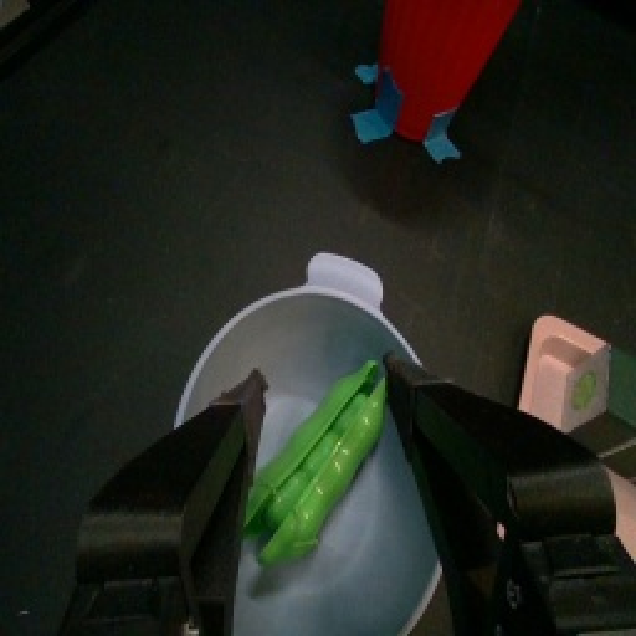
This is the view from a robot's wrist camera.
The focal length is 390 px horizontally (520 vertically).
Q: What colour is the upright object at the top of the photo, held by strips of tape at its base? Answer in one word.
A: Red
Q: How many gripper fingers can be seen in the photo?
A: There are two gripper fingers.
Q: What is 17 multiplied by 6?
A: 17 multiplied by 6 is 102.
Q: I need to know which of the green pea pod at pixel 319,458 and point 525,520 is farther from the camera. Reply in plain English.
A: It's the green pea pod at pixel 319,458.
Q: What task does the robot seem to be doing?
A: It seems to be picking up a toy pea pod from a bowl or placing it there.
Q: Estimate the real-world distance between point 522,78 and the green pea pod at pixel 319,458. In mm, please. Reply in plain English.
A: approx 320 millimeters
